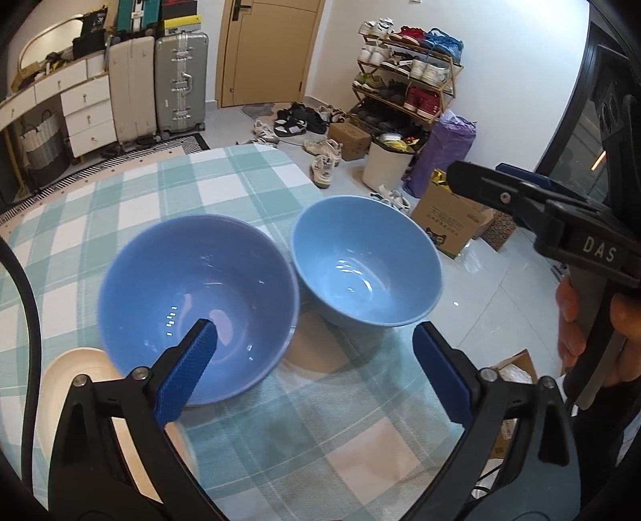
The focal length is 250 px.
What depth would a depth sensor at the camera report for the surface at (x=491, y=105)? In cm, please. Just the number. 122
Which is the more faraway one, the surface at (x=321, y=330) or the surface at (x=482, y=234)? surface at (x=482, y=234)
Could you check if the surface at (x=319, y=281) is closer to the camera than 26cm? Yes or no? No.
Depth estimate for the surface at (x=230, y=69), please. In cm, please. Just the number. 202
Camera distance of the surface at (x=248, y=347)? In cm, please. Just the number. 27
